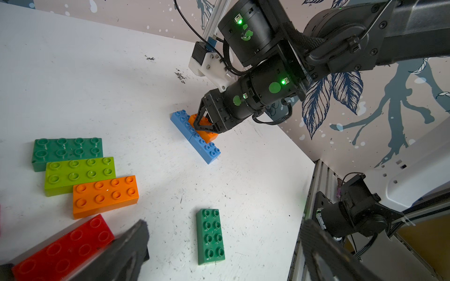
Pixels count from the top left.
Which direction should a lid resting on the blue bricks @ [194, 136] be shifted in the image to cover the red brick @ [63, 250] instead, left or right?
Answer: left
If this photo were rotated 180 degrees, which would then sit nearer the bottom edge, the blue bricks @ [194, 136] or the red brick @ [63, 250]?
Answer: the blue bricks
Turning the photo upside down by flipping it top to bottom, on which side would the red brick @ [63, 250] appear, left or right?
Answer: left
